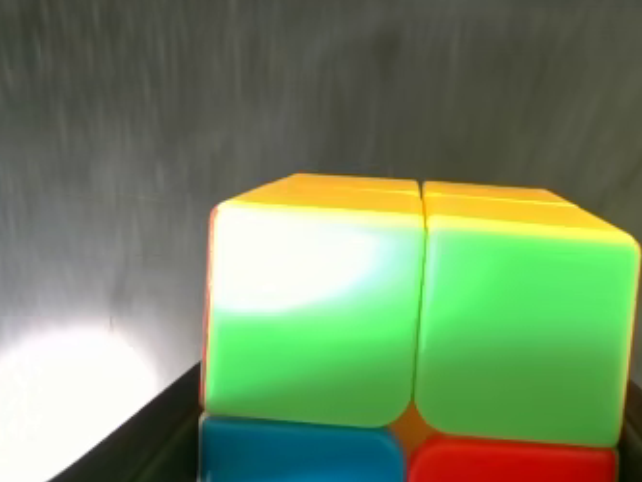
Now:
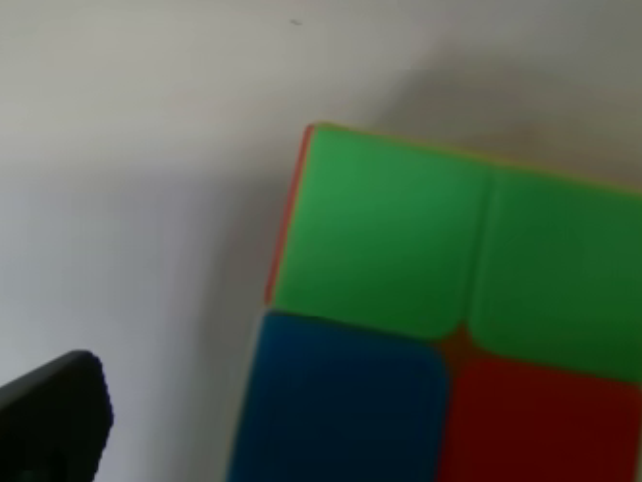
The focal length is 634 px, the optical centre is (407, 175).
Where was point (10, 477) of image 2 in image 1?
on the gripper
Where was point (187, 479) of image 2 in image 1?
out of view
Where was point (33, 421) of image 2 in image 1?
on the gripper
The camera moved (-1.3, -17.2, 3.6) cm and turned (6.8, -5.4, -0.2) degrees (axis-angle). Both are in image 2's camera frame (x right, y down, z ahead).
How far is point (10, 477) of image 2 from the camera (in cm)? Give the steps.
In image 1: it moves with the camera, so can't triangulate
Depth ≈ 7.6 cm
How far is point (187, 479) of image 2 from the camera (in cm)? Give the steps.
In image 1: out of view, so can't triangulate
Depth ≈ 12.5 cm
